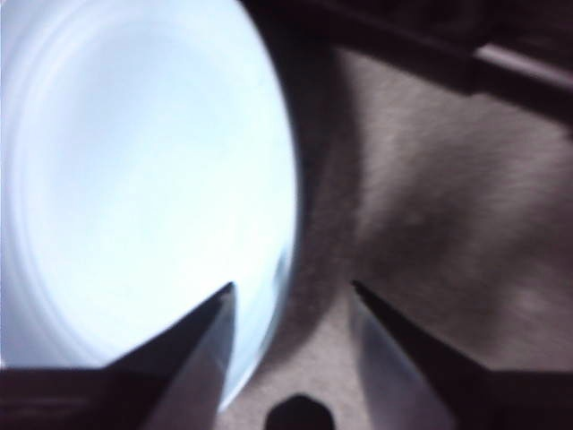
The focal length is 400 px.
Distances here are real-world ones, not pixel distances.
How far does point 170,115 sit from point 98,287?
3.65 inches

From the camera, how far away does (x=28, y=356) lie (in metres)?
0.209

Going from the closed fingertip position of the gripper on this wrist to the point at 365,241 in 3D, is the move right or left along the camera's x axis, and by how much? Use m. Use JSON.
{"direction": "right", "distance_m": 0.025}

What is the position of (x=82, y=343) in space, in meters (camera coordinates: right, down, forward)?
(-0.107, 0.066, 0.205)

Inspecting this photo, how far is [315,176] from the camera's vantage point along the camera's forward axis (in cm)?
14.6

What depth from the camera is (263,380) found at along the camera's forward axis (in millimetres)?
158

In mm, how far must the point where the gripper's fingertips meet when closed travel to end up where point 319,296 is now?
16

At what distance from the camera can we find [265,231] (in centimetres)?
15.0

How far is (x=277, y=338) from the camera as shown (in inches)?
6.09

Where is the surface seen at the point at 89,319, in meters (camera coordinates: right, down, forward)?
(-0.102, 0.053, 0.202)

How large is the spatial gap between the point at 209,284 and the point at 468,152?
0.108 metres

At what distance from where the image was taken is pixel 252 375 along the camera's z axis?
0.527 ft

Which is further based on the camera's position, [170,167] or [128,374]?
[170,167]

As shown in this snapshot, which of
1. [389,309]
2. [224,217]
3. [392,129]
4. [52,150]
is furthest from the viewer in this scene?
[52,150]

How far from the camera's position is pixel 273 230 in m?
0.148

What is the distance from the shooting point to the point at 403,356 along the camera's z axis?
3.44 inches

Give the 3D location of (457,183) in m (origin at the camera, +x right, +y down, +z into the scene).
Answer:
(0.050, -0.009, 0.123)

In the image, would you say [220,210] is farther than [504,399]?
Yes

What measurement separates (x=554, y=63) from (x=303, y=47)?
8.2cm

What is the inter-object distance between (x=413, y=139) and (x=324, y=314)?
68 mm

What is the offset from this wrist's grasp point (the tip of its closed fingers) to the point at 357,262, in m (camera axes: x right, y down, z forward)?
(0.022, -0.009, 0.005)

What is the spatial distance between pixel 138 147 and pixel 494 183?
144 millimetres

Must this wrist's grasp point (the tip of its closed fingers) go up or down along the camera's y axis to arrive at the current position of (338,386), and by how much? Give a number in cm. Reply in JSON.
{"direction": "down", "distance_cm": 3.5}

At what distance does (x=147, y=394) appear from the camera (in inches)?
2.68

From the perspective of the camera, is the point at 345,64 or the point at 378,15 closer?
the point at 378,15

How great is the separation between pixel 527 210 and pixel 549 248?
1.2 cm

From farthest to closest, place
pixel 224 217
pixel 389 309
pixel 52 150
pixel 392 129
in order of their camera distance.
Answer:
pixel 52 150, pixel 224 217, pixel 392 129, pixel 389 309
